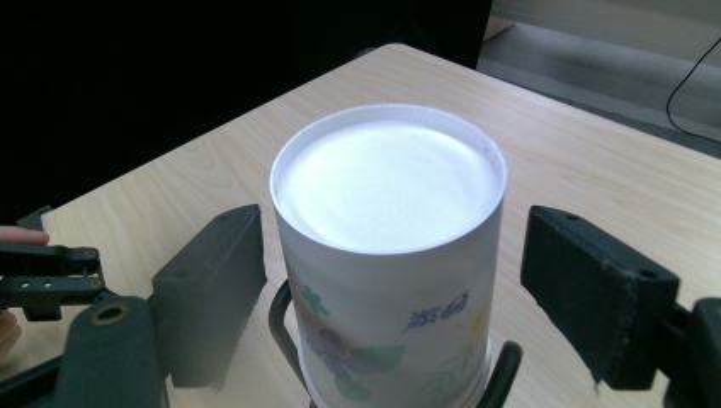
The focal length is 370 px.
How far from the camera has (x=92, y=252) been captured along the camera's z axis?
231mm

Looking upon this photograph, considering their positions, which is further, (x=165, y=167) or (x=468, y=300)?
(x=165, y=167)

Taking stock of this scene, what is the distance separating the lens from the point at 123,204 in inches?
15.22

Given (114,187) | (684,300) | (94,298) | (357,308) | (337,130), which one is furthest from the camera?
(114,187)

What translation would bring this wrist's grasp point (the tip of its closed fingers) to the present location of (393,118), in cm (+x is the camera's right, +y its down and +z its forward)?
(0.1, -3.0, -0.9)

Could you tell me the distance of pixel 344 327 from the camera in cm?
8.5

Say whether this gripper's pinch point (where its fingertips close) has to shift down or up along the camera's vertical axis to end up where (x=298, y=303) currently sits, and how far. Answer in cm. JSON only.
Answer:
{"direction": "down", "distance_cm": 2.0}

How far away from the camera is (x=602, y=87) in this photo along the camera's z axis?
1.587 m

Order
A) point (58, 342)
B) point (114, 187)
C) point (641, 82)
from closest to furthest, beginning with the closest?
1. point (58, 342)
2. point (114, 187)
3. point (641, 82)

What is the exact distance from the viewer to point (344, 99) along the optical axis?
0.483m

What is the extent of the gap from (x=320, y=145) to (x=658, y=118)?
5.797 ft

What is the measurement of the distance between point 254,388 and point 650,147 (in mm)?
419

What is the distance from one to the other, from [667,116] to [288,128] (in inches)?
62.59

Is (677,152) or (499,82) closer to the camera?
(677,152)

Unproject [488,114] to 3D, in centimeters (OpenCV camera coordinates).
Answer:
(14.9, -10.2, 42.6)

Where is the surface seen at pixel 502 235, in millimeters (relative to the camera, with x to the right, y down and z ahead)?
(119, 27, 308)

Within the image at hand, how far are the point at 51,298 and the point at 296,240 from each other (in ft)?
0.707

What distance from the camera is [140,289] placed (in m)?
0.309

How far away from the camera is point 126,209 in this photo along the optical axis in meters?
0.381

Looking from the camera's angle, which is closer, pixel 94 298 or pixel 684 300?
pixel 94 298

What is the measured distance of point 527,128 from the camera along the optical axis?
0.403 metres

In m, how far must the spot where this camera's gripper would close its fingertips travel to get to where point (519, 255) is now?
0.218

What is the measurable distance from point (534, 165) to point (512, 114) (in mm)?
88

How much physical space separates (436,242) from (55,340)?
0.344 metres

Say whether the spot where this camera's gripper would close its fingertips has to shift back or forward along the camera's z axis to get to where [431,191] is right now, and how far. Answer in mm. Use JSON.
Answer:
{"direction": "back", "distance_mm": 29}

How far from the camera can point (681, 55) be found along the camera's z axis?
4.070 feet

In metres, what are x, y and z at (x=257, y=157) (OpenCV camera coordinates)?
(-0.115, -0.052, 0.418)
